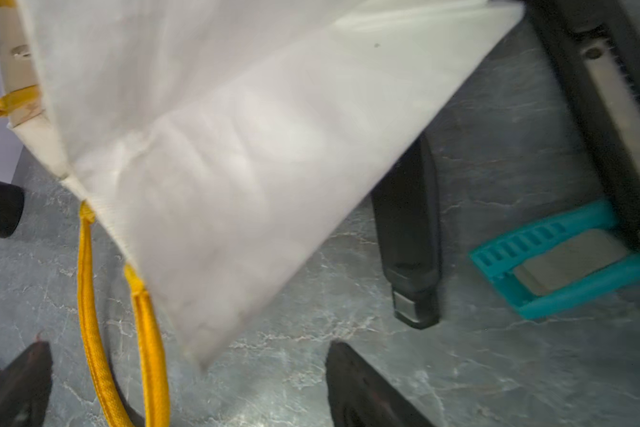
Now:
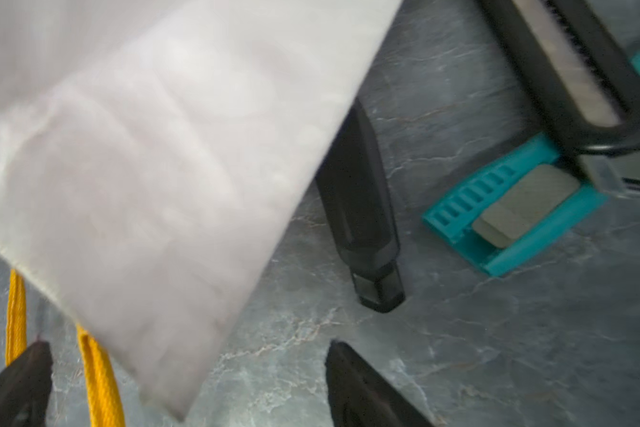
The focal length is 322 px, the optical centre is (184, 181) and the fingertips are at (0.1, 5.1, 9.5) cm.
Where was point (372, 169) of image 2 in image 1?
[428, 203]
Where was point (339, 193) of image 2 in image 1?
[393, 219]
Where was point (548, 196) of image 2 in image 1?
[593, 258]
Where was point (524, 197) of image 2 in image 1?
[569, 255]
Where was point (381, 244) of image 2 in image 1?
[424, 270]
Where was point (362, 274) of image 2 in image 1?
[402, 293]
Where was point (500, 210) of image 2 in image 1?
[542, 262]
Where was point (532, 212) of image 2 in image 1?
[573, 270]
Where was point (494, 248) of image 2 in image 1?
[531, 294]
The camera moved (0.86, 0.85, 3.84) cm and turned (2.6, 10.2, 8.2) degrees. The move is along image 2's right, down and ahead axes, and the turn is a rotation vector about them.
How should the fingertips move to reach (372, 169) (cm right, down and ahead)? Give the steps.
In image 1: (428, 203)
Lens distortion: small
Without the rotation = (428, 203) rotated by (-2.6, -10.2, -8.2) degrees = (350, 187)
Disparity in x = 350 − 372 = -22 px
Pixels from centre = 350 − 184 = 166 px
Depth = (focal length × move right − pixels from centre × move ahead) / disparity = (322 × 0.86 − 166 × 3.84) / (-22) = (276.92 − 637.44) / (-22) = -360.52 / (-22) = 16.4 cm
Right of the camera = (x − centre x) × depth / focal length = (372 − 184) × 16.4 / 322 = 9.6 cm
Down from the camera = (y − centre y) × depth / focal length = (169 − 181) × 16.4 / 322 = -0.6 cm
From the fingertips = (right, down, depth) − fingertips = (9.6, -0.6, 16.4) − (0.1, 5.1, 9.5) = (9.5, -5.7, 6.9) cm
Between the fingers? no
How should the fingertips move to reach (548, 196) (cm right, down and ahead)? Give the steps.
In image 1: (593, 258)
Lens distortion: small
Without the rotation = (593, 258) rotated by (-2.6, -10.2, -8.2) degrees = (478, 213)
Disparity in x = 478 − 548 = -70 px
Pixels from centre = 478 − 184 = 294 px
Depth = (focal length × move right − pixels from centre × move ahead) / disparity = (322 × 0.86 − 294 × 3.84) / (-70) = (276.92 − 1128.96) / (-70) = -852.04 / (-70) = 12.2 cm
Right of the camera = (x − centre x) × depth / focal length = (548 − 184) × 12.2 / 322 = 13.8 cm
Down from the camera = (y − centre y) × depth / focal length = (196 − 181) × 12.2 / 322 = 0.6 cm
From the fingertips = (right, down, depth) − fingertips = (13.8, 0.6, 12.2) − (0.1, 5.1, 9.5) = (13.7, -4.5, 2.7) cm
Between the fingers? no
